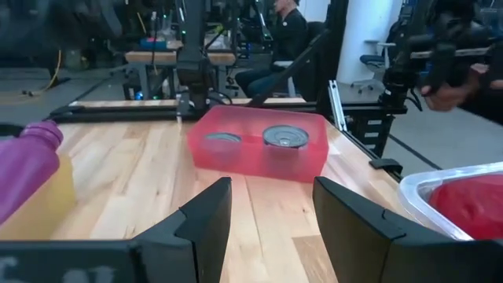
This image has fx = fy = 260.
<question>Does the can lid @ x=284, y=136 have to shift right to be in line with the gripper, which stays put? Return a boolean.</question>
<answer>False</answer>
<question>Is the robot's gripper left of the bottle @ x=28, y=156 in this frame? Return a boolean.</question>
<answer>False</answer>
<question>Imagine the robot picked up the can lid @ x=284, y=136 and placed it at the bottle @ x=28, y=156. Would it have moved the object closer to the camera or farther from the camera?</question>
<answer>Closer</answer>
